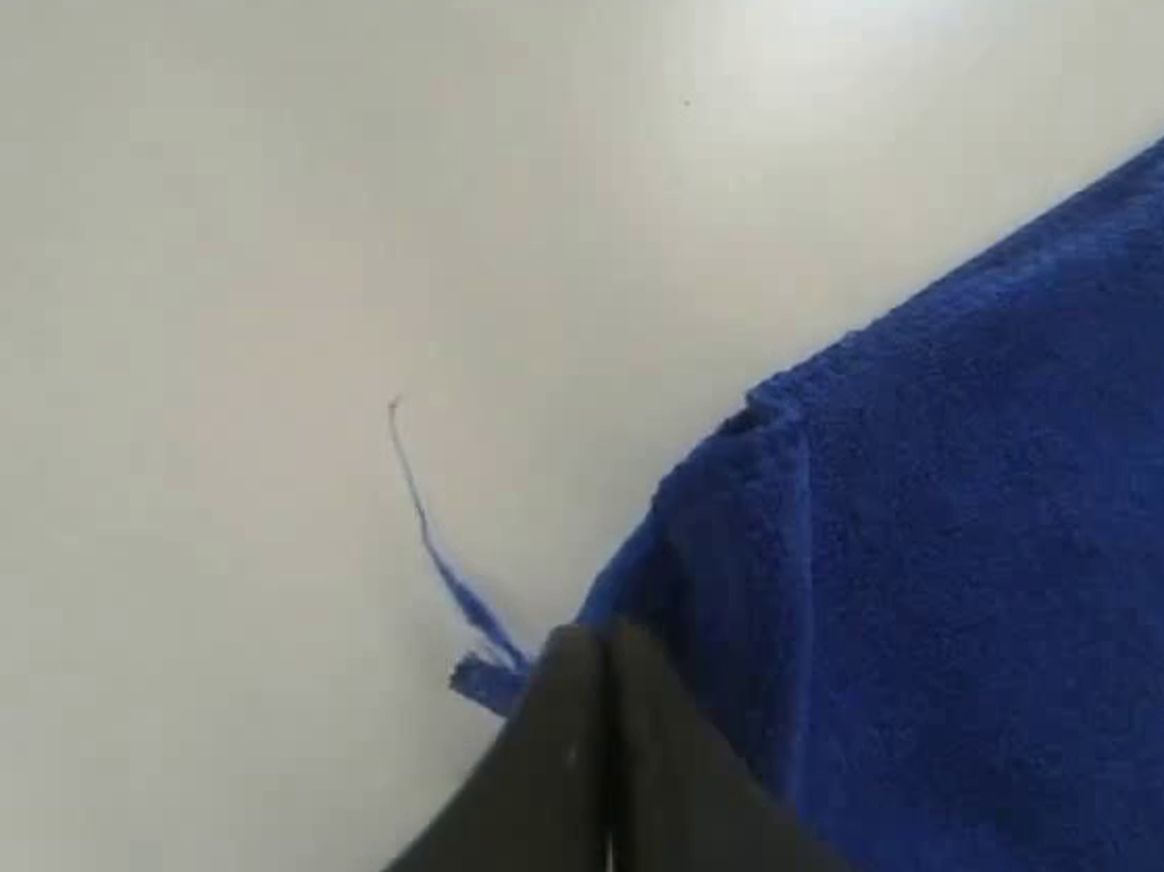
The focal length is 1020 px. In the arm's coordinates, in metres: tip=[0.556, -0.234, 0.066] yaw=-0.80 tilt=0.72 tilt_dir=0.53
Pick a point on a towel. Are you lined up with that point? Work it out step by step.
Towel: at (1013, 579)
Spot straight below the gripper: (550, 720)
Gap right in the picture: about 0.070 m
Gap up in the picture: about 0.022 m
Picture right, in the arm's axes = (cos(yaw), sin(yaw)) = (cos(-0.80), sin(-0.80)) = (0.697, -0.717)
Picture up, in the arm's axes = (-sin(yaw), cos(yaw)) = (0.717, 0.697)
Move = gap right * picture right + gap up * picture up = 0.070 * (0.697, -0.717) + 0.022 * (0.717, 0.697) = (0.065, -0.035) m
Goal = tip + move = (0.556, -0.234) + (0.065, -0.035) = (0.621, -0.269) m
Distance to move = sqrt(0.065^2 + (-0.035)^2) = 0.074 m
Lined up (within 0.02 m)? 0.074 >= 0.02, so no
